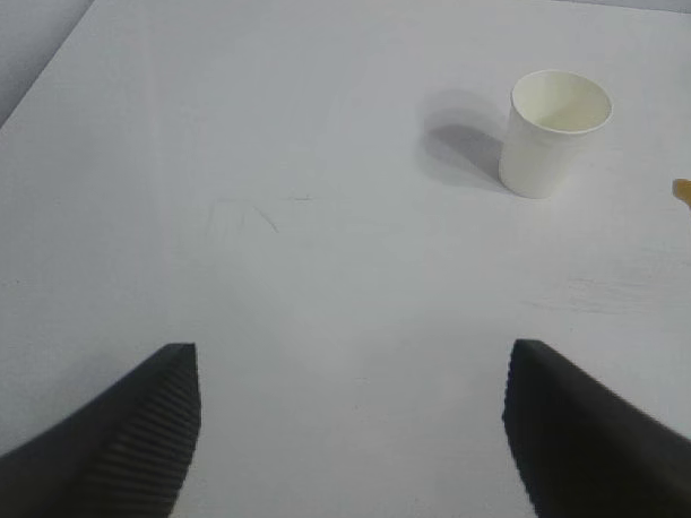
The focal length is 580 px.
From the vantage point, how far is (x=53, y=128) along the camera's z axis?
0.513 m

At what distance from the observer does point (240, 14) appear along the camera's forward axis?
61.1cm

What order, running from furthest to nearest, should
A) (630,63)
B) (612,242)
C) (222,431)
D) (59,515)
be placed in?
(630,63), (612,242), (222,431), (59,515)

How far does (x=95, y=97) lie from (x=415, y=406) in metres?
0.397

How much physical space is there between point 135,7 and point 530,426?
0.639m

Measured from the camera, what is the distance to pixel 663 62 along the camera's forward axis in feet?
1.876

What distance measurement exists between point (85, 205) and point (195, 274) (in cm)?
11.4

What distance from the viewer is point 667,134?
51.5 cm

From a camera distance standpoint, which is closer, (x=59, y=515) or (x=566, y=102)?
(x=59, y=515)

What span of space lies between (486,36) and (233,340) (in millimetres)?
409

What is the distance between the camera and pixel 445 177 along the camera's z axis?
0.485 m

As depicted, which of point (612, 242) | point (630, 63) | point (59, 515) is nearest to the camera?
point (59, 515)

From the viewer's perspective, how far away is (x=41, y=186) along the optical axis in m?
0.476

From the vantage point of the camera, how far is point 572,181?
483mm

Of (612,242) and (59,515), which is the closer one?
(59,515)

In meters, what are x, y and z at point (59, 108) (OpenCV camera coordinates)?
(-0.255, -0.135, 0.527)

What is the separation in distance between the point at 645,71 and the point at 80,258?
0.535 m

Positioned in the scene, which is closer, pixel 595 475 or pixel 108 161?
pixel 595 475

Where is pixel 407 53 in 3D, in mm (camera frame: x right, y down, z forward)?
(62, -205, 577)

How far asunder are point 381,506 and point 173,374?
10.52 inches

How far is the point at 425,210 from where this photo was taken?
1.524ft

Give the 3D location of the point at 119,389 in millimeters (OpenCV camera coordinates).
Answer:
(-37, 22, 99)

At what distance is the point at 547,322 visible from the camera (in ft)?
1.337
